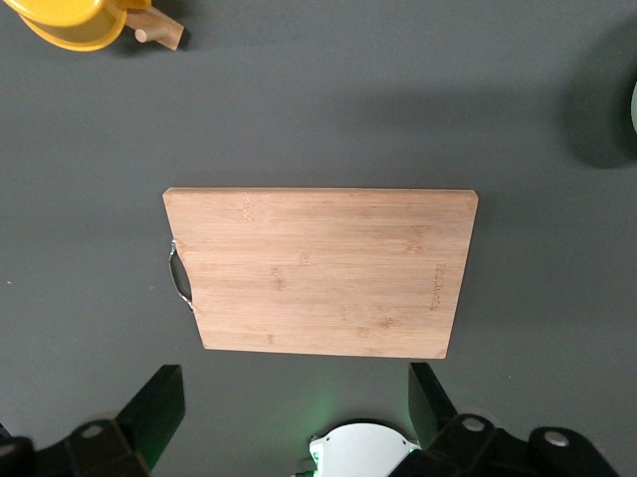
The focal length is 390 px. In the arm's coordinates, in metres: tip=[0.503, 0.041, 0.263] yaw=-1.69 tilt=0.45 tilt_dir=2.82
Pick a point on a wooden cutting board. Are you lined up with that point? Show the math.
Wooden cutting board: at (350, 272)
Going straight down, the gripper lands at: (334, 171)
Error right in the image ≈ 0.019 m
Error up in the image ≈ -0.118 m
Image right, in the arm's axes = (cos(yaw), sin(yaw)) = (cos(-1.69), sin(-1.69)) = (-0.119, -0.993)
Image up, in the arm's axes = (-sin(yaw), cos(yaw)) = (0.993, -0.119)
Move = error right × image right + error up × image up = 0.019 × (-0.119, -0.993) + (-0.118) × (0.993, -0.119) = (-0.119, -0.005) m
New position = tip + move = (0.503, 0.041) + (-0.119, -0.005) = (0.384, 0.036) m
Distance to move = √((-0.119)² + (-0.005)²) = 0.119 m
Lined up (within 0.02 m)? 0.119 ≥ 0.02, so no
